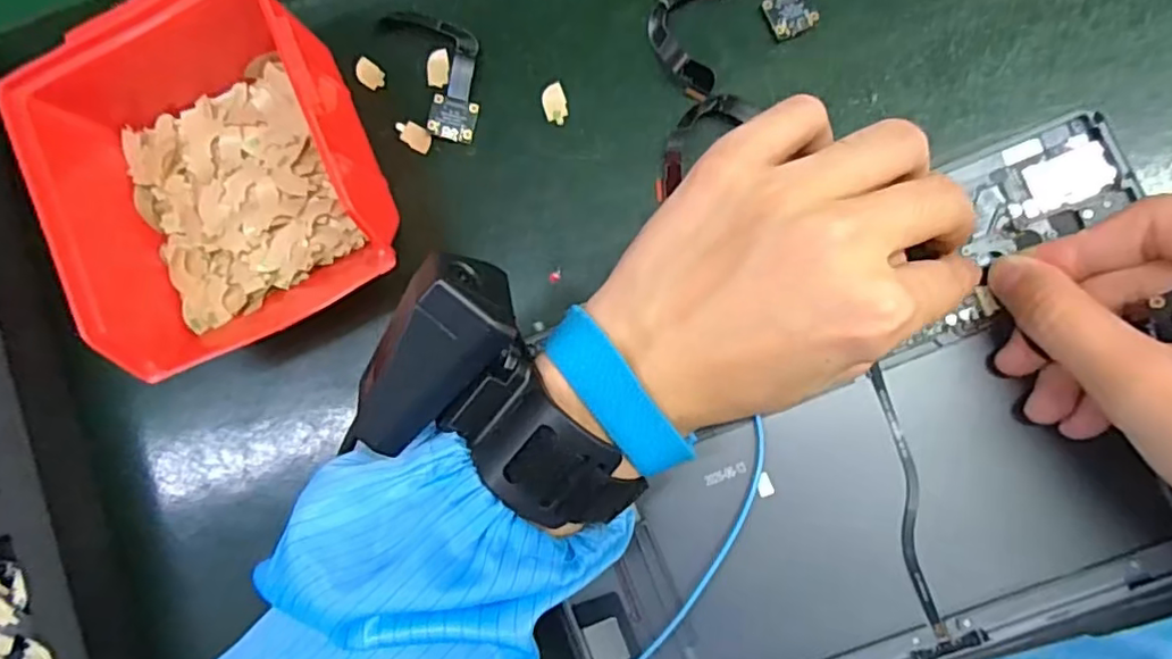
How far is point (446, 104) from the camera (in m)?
0.307
